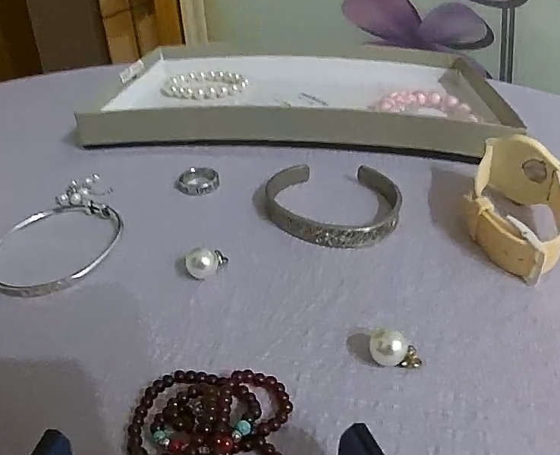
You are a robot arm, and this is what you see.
I need to know which is nearer the camera, pixel [491, 380] or pixel [197, 442]. pixel [197, 442]
In terms of distance from the camera, does pixel [167, 43] exceed pixel [548, 0]? (yes/no) yes
In this picture, how far from the camera is pixel [114, 291]? about 0.199m
Find the distance between pixel [165, 299] and the camera. about 0.193m
What's the depth of pixel [542, 51] in this frame? about 0.732m
